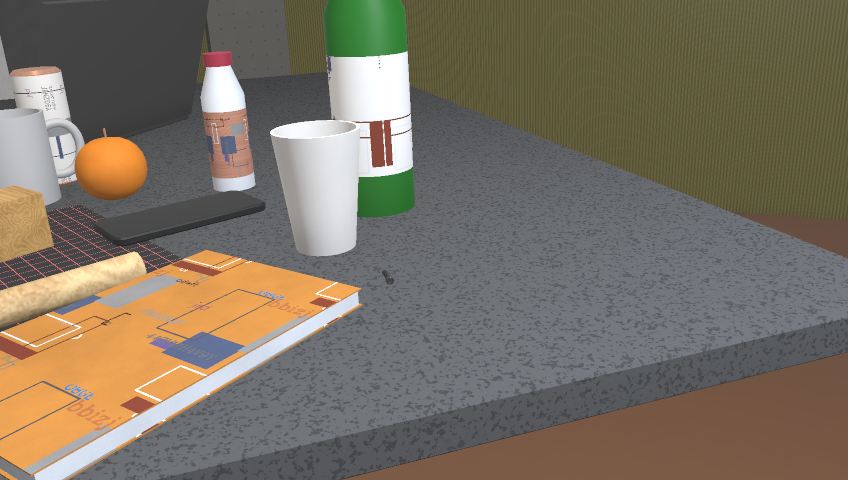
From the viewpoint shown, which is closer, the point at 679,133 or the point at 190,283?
the point at 190,283

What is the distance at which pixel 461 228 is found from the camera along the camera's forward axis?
26.45 inches

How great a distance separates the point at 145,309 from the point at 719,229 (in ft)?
1.526

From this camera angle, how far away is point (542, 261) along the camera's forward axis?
589mm

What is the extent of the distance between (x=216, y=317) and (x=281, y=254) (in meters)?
0.149

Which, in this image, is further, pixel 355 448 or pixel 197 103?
pixel 197 103

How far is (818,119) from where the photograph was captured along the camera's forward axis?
318.6 cm

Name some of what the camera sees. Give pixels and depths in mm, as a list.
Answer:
- phone (177, 217): 712 mm
- mug (32, 152): 782 mm

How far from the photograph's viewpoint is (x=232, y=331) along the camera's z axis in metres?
0.465

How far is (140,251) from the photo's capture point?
651 millimetres

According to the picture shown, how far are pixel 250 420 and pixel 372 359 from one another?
0.283ft

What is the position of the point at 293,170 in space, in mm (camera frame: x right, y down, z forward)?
(-104, -55, 592)

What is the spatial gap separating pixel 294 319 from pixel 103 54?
2.326ft

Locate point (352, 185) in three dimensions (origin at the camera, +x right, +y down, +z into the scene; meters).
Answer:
(-0.059, -0.045, 0.612)

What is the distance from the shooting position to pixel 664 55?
10.958 feet

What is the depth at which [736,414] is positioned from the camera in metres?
1.928

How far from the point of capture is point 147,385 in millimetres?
408

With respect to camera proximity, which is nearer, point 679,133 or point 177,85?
point 177,85
